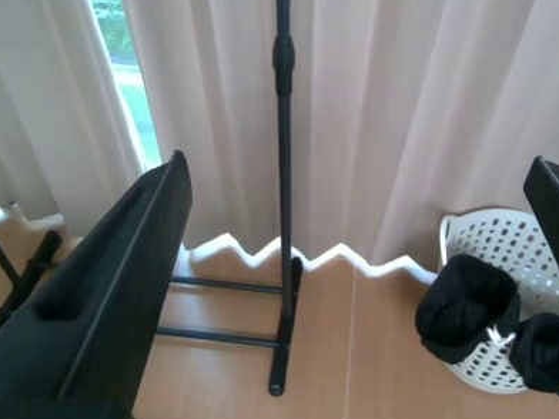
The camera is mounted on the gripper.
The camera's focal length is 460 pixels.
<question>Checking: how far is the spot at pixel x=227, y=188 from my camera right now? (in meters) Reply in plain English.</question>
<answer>In camera coordinates, the spot at pixel x=227, y=188 has a depth of 1.27 m.</answer>
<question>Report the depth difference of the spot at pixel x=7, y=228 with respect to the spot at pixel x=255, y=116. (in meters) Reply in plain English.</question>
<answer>Along the optical axis, the spot at pixel x=7, y=228 is offset behind the spot at pixel x=255, y=116 by 0.49 m.</answer>
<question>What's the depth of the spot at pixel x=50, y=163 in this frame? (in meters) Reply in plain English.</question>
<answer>From the viewpoint of this photo, the spot at pixel x=50, y=163 is 1.26 m away.</answer>
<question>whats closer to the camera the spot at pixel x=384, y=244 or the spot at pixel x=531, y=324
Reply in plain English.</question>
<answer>The nearer to the camera, of the spot at pixel x=384, y=244 and the spot at pixel x=531, y=324, is the spot at pixel x=531, y=324.</answer>
